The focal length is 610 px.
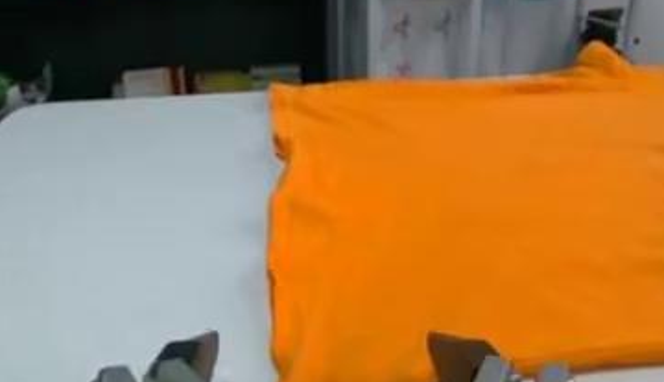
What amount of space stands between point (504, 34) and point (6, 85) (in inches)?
58.61

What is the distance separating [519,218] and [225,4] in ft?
5.218

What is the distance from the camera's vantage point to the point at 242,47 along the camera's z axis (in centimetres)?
183.8

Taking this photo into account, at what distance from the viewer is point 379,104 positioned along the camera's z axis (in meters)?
0.548

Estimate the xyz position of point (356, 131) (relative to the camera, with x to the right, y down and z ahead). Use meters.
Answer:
(0.019, -0.047, 0.490)

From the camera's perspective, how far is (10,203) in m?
0.390

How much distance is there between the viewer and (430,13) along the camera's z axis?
5.052 feet

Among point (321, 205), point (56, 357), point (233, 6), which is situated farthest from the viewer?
point (233, 6)

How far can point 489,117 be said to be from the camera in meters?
0.516

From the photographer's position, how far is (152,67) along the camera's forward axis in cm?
182.6

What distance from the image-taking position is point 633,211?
1.182 ft

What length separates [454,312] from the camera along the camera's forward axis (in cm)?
27.1

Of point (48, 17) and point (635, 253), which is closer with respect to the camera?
point (635, 253)

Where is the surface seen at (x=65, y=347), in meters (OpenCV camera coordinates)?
(-0.115, 0.068, 0.254)

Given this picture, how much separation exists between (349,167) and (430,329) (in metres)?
0.185

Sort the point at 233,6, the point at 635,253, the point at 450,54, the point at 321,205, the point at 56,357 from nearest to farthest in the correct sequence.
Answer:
the point at 56,357 → the point at 635,253 → the point at 321,205 → the point at 450,54 → the point at 233,6

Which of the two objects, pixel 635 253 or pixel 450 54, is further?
pixel 450 54

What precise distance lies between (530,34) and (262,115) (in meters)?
1.657

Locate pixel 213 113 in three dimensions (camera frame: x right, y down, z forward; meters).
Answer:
(-0.111, -0.072, 0.560)

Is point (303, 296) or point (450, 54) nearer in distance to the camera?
point (303, 296)

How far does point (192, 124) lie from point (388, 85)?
19.3 centimetres

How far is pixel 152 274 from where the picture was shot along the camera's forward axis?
1.008 feet

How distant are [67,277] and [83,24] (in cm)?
164.8
